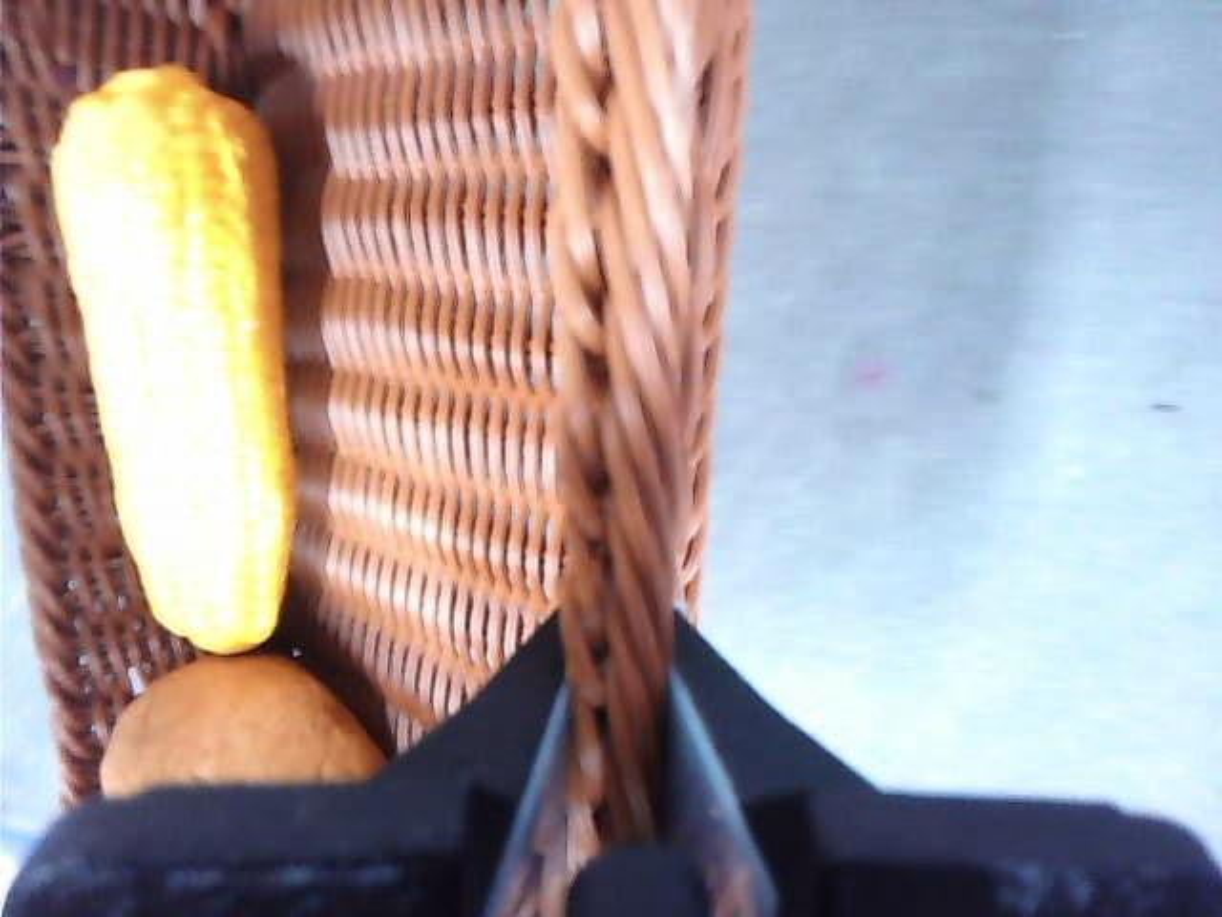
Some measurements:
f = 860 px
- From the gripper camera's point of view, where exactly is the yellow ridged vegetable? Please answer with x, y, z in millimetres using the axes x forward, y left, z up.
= [187, 100, 62]
